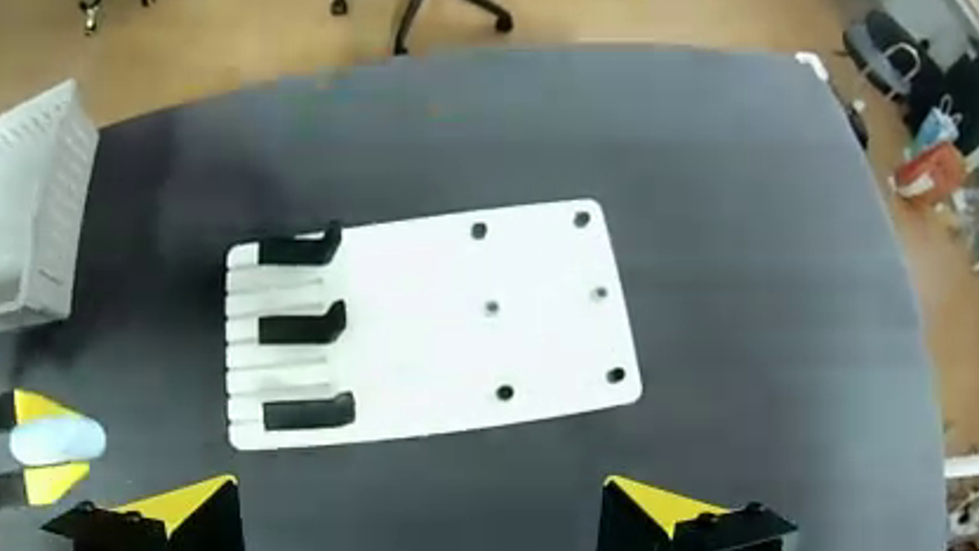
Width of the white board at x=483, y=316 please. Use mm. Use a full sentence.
The white board at x=483, y=316 is roughly 158 millimetres across.

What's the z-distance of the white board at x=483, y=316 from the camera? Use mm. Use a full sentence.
The white board at x=483, y=316 has a depth from the camera of 353 millimetres.

